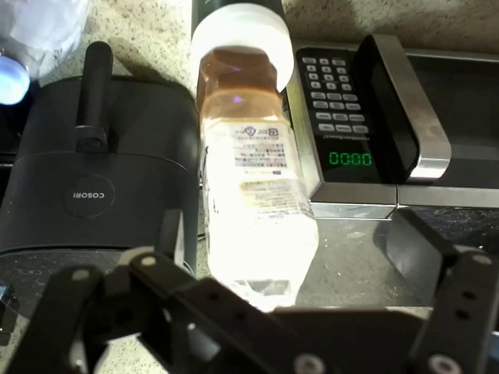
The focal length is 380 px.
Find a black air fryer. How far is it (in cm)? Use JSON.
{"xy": [104, 170], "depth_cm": 46.5}
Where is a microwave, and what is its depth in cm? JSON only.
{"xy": [419, 121], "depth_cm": 36.9}
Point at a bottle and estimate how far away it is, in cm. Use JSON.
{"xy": [26, 30], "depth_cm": 28.1}
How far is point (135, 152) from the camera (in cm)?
48.6
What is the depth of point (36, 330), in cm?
8.6
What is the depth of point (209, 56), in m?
0.283
